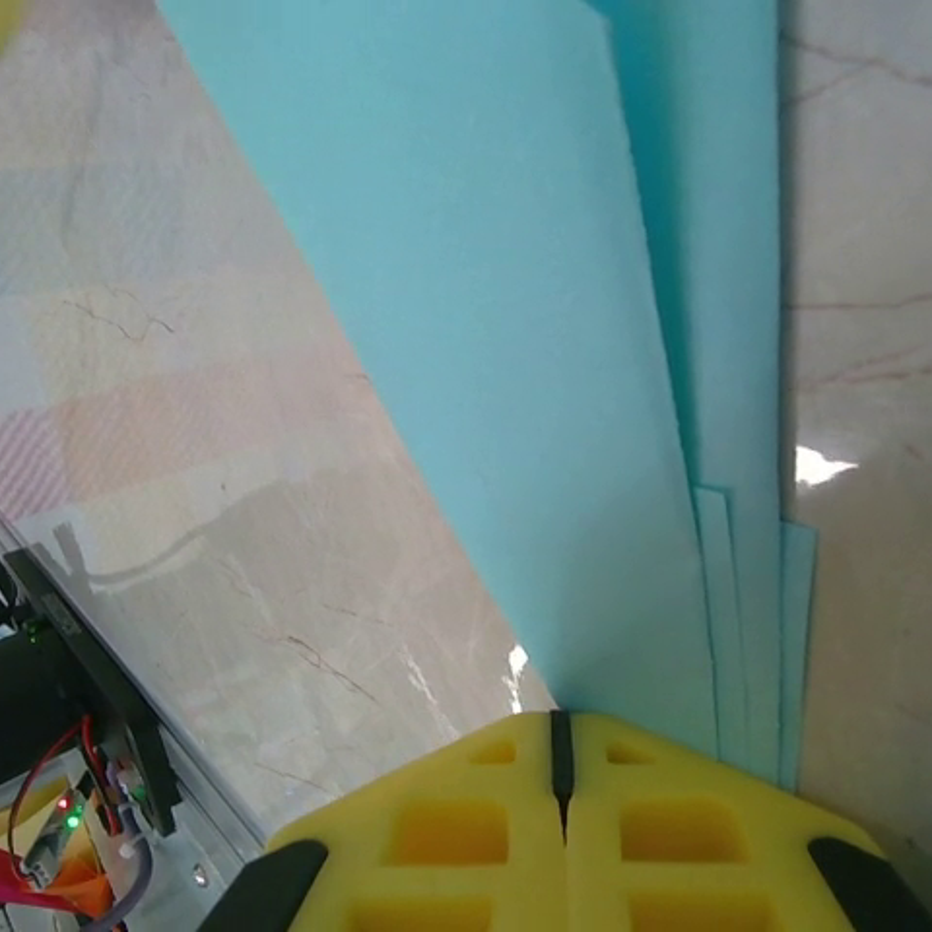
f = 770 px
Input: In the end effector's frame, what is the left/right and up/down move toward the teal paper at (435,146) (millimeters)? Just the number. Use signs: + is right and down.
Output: [-13, -68]
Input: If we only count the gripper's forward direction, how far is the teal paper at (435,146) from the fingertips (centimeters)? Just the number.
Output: 1.3
